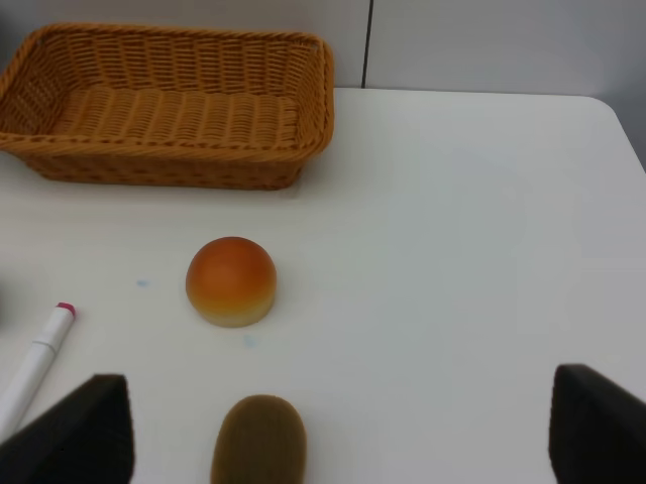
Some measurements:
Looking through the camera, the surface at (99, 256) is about 490 millimeters away.
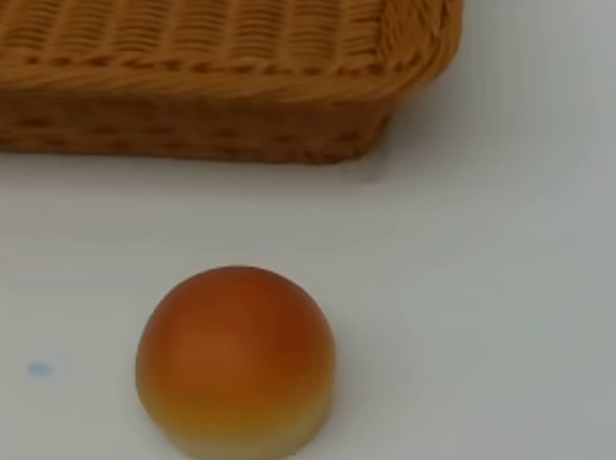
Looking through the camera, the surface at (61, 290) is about 510 millimeters away.
